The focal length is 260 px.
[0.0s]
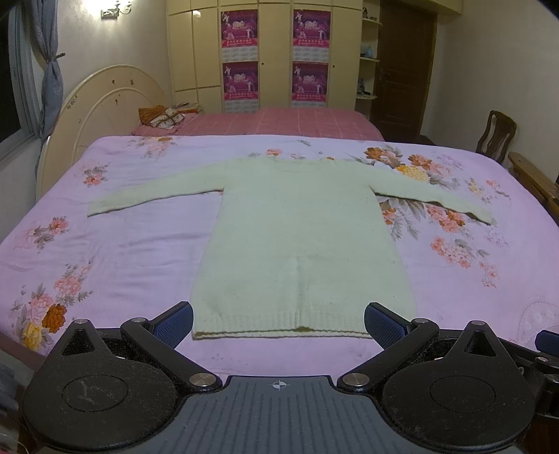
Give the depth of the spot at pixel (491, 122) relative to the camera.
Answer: It's roughly 1811 mm from the lens.
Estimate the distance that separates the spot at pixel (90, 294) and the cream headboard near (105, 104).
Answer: About 1636 mm.
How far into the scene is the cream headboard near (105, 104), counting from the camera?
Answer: Around 1305 mm.
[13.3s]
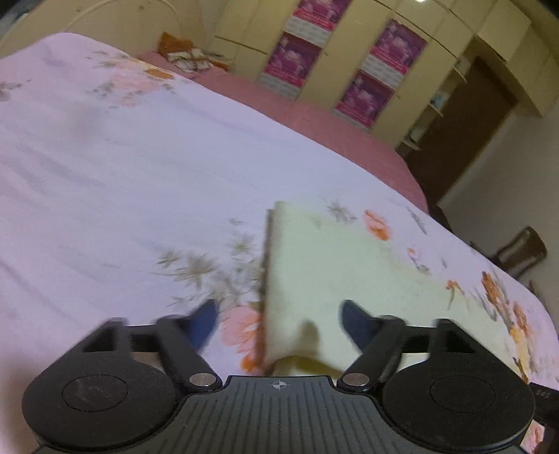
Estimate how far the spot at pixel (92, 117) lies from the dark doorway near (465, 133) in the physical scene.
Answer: Somewhere around 3480 mm.
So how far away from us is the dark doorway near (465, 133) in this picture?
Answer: Its depth is about 2402 mm.
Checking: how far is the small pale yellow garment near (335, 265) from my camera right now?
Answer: Roughly 234 mm from the viewpoint.
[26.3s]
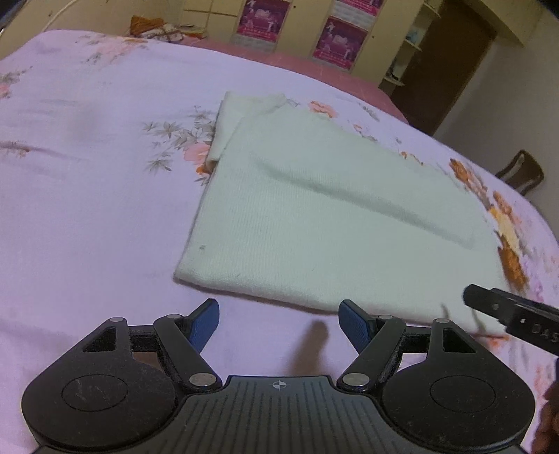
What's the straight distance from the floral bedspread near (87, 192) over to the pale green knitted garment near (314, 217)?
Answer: The distance is about 193 mm.
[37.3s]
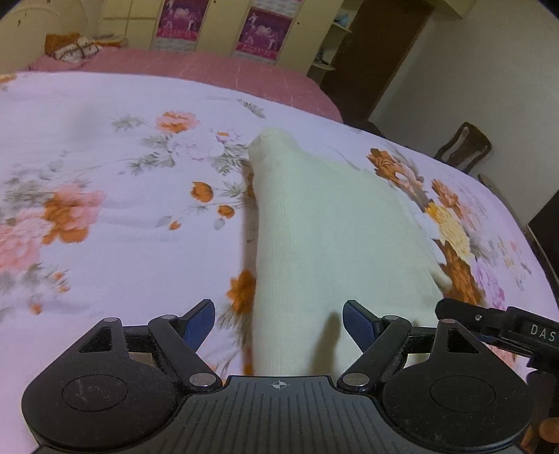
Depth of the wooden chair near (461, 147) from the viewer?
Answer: The camera is 1867 mm from the wooden chair near (461, 147).
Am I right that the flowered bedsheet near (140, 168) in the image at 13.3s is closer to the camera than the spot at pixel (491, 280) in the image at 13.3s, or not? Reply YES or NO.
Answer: YES.
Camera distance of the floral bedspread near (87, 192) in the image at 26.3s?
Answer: Depth: 165 mm.
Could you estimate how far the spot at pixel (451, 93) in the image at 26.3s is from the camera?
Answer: It's about 2397 mm away.
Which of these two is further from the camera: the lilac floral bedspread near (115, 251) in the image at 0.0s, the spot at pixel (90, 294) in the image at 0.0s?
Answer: The lilac floral bedspread near (115, 251) in the image at 0.0s is deeper.
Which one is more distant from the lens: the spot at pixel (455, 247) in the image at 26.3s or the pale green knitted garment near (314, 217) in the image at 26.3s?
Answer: The spot at pixel (455, 247) in the image at 26.3s sits farther back.
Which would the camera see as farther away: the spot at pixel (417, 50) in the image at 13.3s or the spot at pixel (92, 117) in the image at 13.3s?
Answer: It would be the spot at pixel (417, 50) in the image at 13.3s.
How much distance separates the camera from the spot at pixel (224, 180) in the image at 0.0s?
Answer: It's roughly 665 mm from the lens.
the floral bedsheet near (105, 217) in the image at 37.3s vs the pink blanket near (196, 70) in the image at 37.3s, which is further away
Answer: The pink blanket sits farther back.
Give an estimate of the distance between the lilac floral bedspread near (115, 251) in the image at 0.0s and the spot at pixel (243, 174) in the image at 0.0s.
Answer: Close to 381 mm.
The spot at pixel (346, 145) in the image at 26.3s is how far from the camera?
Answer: Roughly 319 mm from the viewpoint.
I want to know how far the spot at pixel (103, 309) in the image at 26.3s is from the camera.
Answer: Estimated at 125 mm.
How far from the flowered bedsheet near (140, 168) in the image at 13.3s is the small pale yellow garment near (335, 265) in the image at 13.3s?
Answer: That's roughly 203 mm.
